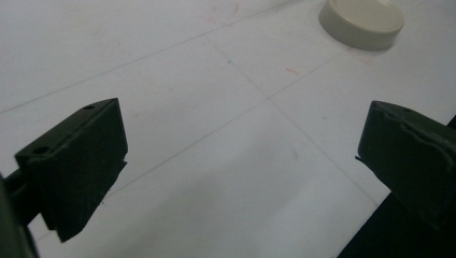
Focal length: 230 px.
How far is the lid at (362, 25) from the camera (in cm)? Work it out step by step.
True span ~ 7.9 cm
Edge pixels: (321, 25), (402, 25)
Span in pixels = 402 - 321 = 81 px
Depth = focal length * true span / span in pixels = 230 * 7.9 / 81 = 22.4 cm
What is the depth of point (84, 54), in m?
0.191
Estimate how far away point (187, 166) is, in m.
0.151
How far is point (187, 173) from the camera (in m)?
0.149
